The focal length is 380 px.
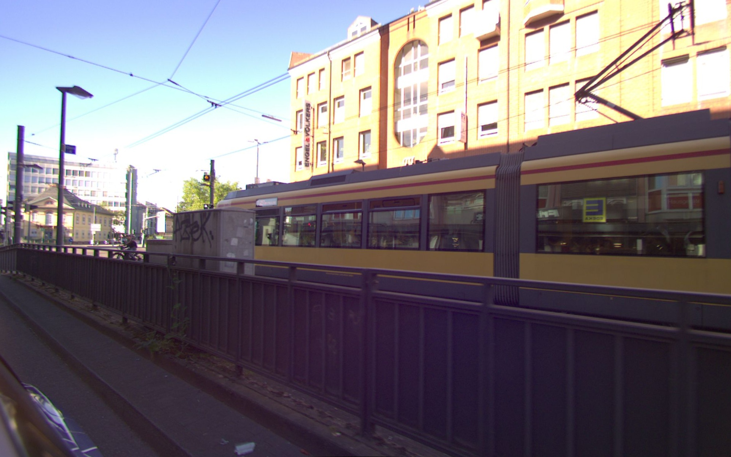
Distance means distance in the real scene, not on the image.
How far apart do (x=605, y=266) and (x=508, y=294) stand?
5.59 feet

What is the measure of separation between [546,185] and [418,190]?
276cm

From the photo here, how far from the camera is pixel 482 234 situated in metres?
7.97

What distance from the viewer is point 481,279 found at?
24.9 ft

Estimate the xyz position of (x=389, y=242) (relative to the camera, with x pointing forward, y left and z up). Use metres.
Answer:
(9.68, -0.76, -0.39)

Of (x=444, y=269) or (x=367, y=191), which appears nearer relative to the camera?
(x=444, y=269)

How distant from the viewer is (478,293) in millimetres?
7590

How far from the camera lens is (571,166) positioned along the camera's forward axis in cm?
667

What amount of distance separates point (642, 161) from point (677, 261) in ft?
5.12

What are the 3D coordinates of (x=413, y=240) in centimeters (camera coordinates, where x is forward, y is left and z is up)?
(844, -119, -29)

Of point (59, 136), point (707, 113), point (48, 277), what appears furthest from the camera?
point (59, 136)

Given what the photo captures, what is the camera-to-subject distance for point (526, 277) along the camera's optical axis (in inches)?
276

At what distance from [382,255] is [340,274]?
1403 millimetres

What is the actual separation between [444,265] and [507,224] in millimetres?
1543

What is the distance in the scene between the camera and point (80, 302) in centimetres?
682

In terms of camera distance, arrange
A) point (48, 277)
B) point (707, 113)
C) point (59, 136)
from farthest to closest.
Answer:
point (59, 136) → point (48, 277) → point (707, 113)

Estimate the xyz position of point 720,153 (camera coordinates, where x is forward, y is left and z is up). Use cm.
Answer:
(541, -513, 102)

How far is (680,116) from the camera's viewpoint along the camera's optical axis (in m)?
5.98

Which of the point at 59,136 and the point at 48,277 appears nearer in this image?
the point at 48,277

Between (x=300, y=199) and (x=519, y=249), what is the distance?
661 cm

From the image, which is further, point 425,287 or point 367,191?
point 367,191

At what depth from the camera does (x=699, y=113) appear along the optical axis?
5.86m

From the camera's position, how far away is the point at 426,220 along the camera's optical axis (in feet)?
28.1
